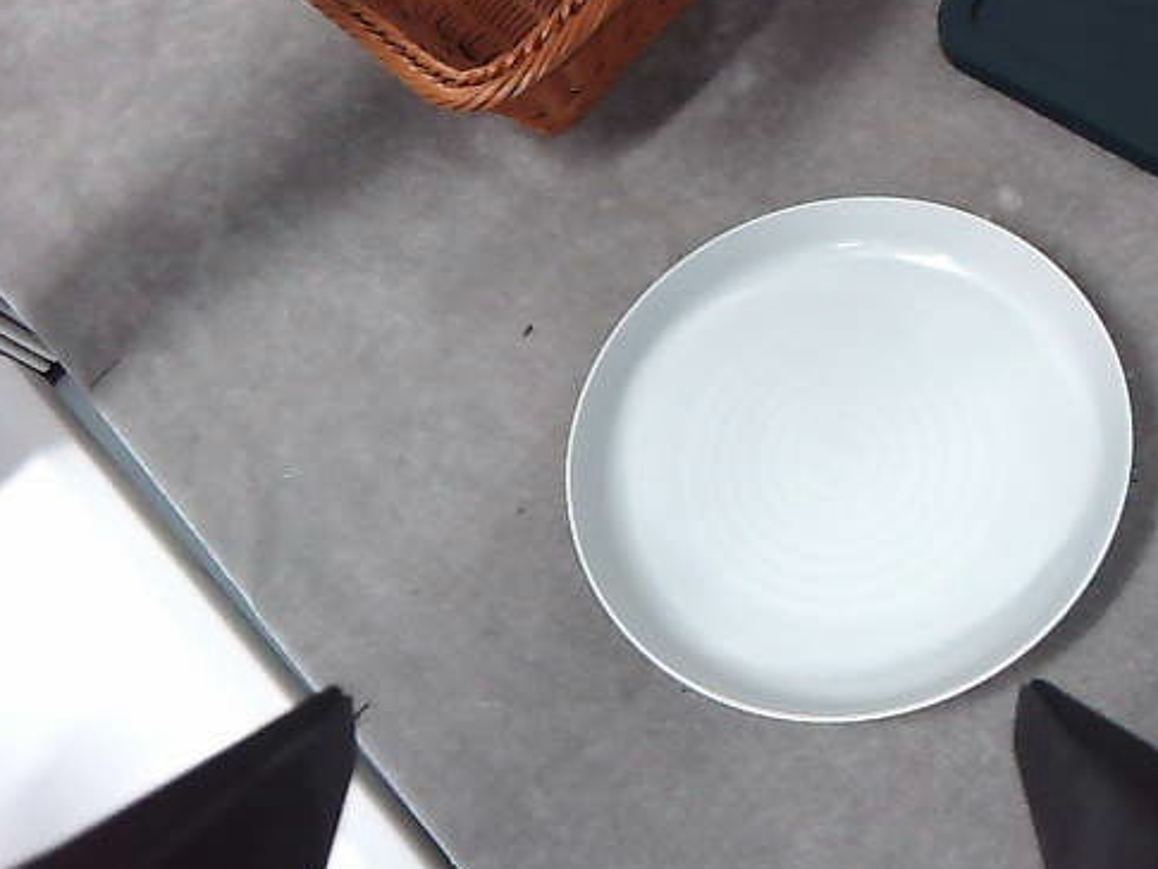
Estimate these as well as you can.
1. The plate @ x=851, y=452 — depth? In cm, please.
36.6 cm
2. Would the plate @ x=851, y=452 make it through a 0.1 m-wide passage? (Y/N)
N
